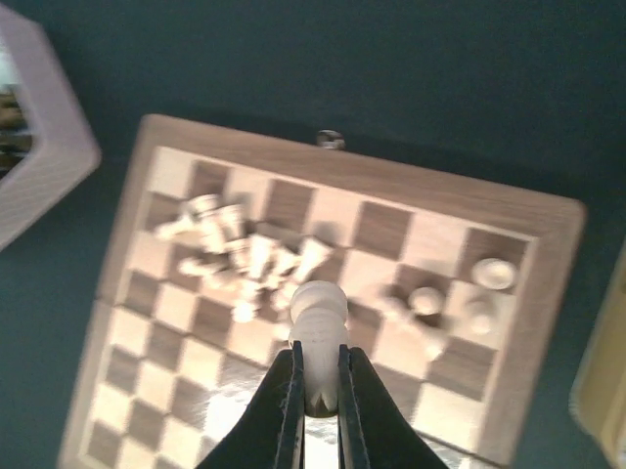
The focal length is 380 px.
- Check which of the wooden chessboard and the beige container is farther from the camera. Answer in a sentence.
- I'd go with the wooden chessboard.
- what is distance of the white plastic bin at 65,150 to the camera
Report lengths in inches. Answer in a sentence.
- It's 11.8 inches away.
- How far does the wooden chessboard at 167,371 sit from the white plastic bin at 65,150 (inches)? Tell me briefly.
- Approximately 7.5 inches.
